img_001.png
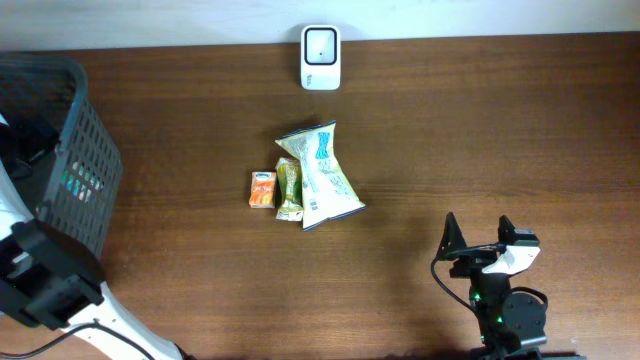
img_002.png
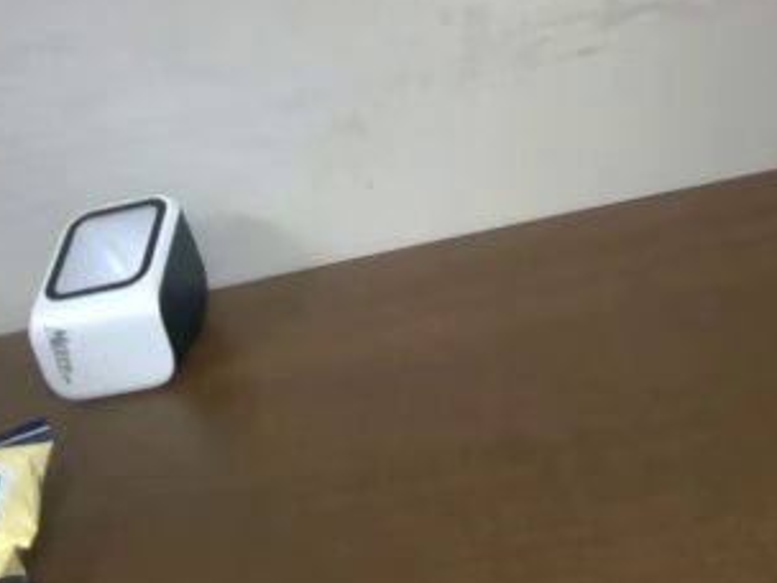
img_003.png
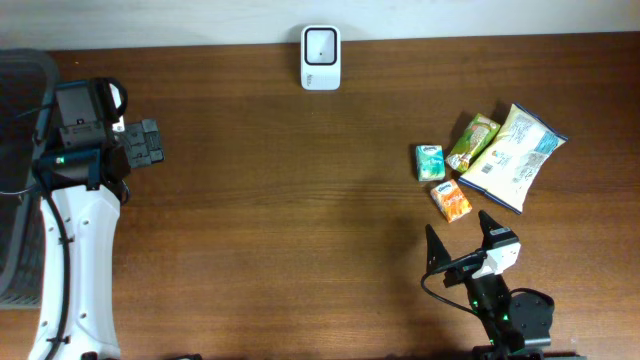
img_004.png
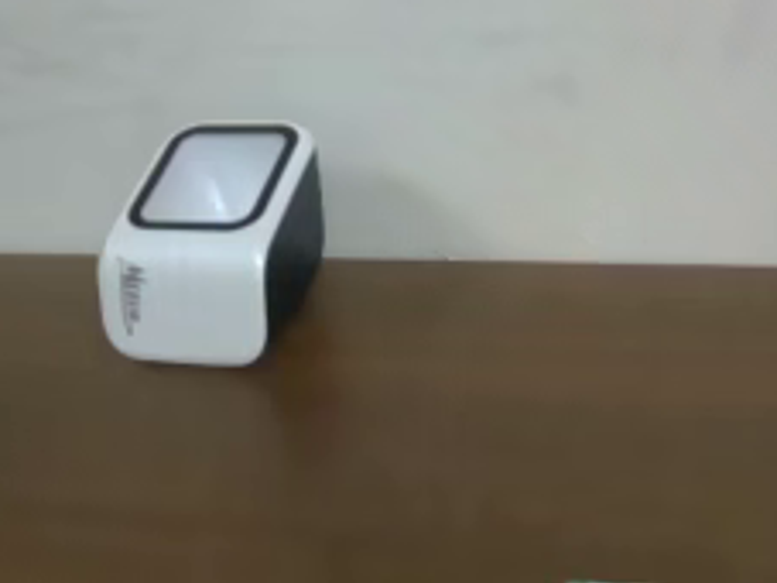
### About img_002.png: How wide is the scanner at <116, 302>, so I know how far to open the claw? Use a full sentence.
Side to side, the width of the scanner at <116, 302> is about 4.8 inches.

